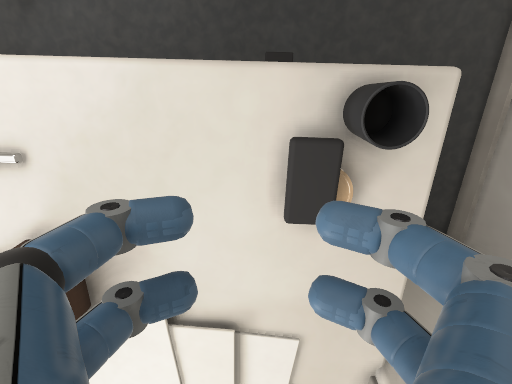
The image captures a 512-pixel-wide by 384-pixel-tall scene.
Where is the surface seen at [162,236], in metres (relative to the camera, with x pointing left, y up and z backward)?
(0.036, -0.017, -0.105)

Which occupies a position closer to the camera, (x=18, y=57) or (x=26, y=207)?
(x=18, y=57)

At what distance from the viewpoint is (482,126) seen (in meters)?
1.15

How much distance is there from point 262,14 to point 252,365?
1.14 metres

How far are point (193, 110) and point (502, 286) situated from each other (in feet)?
1.43

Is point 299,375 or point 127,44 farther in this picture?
point 127,44

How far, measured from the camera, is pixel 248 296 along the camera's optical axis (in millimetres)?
569

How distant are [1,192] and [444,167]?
1498 millimetres

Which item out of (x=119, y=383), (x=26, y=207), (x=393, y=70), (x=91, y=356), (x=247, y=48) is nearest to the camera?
(x=91, y=356)

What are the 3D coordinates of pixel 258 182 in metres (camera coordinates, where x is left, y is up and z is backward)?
(-0.004, 0.017, -0.481)

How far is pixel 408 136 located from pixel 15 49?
145.6 centimetres

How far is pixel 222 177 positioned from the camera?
47.9cm

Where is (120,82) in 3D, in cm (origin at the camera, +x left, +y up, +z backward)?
(21.1, 17.0, -42.8)

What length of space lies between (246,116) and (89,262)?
0.39m

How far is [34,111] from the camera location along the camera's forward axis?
0.45 meters

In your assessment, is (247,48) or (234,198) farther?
(247,48)

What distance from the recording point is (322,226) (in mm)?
106

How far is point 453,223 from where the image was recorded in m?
1.30

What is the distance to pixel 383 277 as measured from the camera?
0.55m

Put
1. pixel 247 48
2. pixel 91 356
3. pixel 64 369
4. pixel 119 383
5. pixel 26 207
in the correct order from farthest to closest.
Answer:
1. pixel 247 48
2. pixel 119 383
3. pixel 26 207
4. pixel 91 356
5. pixel 64 369

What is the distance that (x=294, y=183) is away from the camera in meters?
0.42

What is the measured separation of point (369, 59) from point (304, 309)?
38.68 inches

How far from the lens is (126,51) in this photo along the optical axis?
1.09 metres
